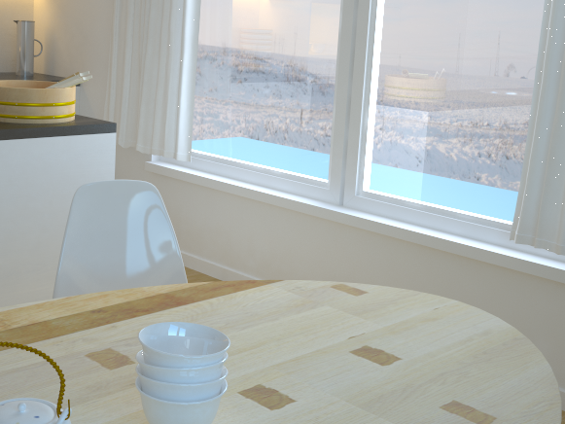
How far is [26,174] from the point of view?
319 centimetres

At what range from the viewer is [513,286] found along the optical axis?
3489mm

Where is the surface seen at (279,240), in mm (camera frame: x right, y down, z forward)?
(-17, 141, 4330)

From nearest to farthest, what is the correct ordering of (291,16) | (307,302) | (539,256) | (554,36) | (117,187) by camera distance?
(307,302), (117,187), (554,36), (539,256), (291,16)

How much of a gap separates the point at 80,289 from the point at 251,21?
2.30m

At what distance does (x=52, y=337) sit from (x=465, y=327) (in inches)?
36.8

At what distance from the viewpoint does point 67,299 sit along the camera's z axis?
2.02 meters

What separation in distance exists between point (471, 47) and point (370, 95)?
0.54m

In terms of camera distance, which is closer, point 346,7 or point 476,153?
point 476,153

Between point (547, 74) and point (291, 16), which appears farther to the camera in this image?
point (291, 16)

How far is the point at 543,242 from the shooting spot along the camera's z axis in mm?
3242

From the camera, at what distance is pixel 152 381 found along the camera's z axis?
1364 mm

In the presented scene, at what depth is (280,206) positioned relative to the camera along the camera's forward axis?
4.23 meters

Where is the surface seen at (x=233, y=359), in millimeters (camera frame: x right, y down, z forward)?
(-99, 294, 1753)

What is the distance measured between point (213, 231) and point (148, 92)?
2.81 ft

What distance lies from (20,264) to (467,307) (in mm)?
1800

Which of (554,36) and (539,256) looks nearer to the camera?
(554,36)

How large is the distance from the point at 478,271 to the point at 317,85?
3.93 ft

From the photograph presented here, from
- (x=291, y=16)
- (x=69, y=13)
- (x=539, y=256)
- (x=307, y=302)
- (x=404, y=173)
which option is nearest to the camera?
(x=307, y=302)

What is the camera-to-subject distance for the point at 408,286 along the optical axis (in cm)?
383

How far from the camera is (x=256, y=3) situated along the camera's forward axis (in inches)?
172

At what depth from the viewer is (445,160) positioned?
12.2ft

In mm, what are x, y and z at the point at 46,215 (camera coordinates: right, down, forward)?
(-916, 15, 3289)
